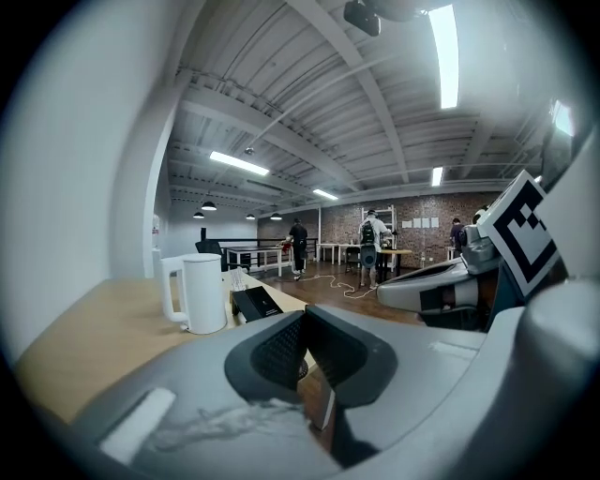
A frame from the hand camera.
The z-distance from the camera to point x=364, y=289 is 2.56m.
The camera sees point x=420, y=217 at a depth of 3.64m.
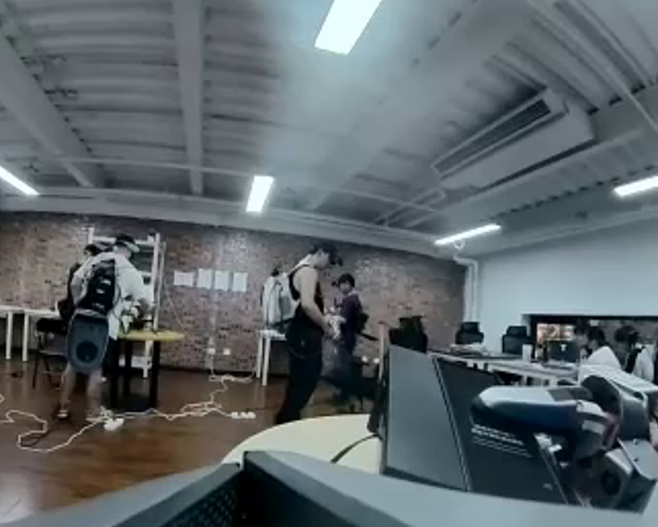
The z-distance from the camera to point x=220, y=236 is 4.63m.
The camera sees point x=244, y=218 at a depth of 4.72m.
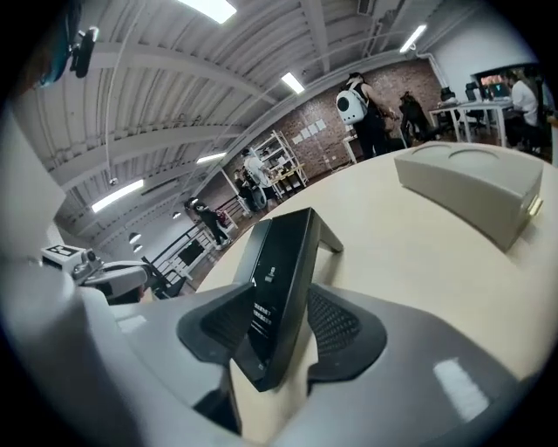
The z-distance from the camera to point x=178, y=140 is 2.06m.
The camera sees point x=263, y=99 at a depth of 2.58m.
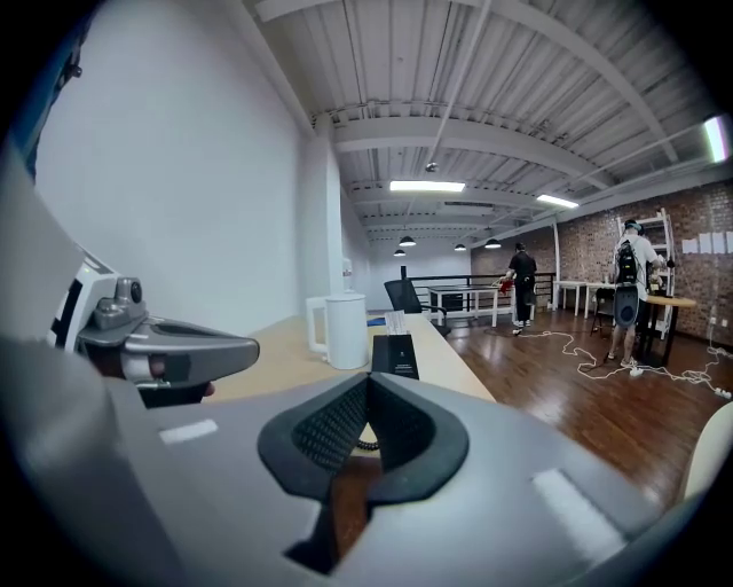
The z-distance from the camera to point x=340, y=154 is 2.26m.
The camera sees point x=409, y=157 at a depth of 2.41m.
